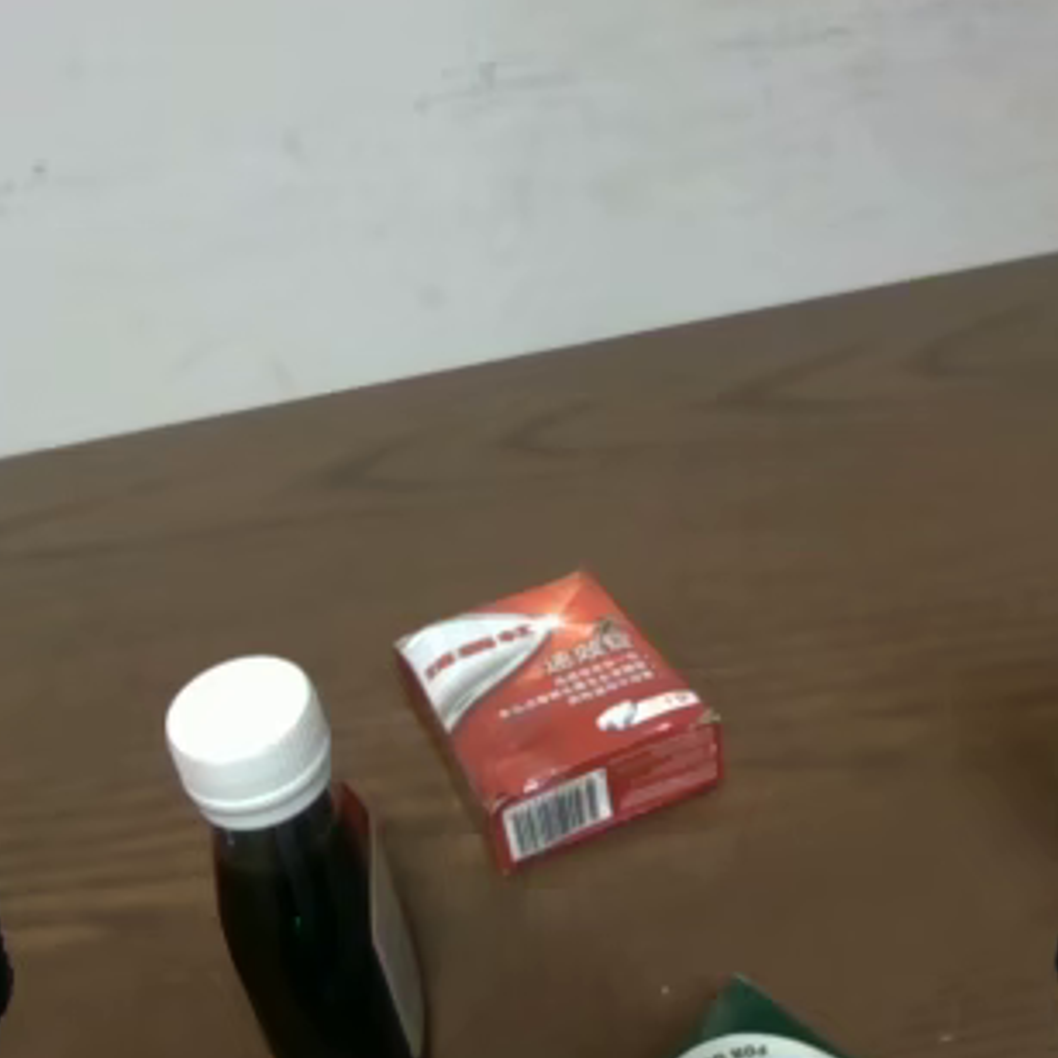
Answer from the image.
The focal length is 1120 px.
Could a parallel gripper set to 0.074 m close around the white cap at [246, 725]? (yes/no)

Yes

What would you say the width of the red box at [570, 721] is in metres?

0.067 m

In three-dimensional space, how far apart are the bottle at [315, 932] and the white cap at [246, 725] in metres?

0.048 m

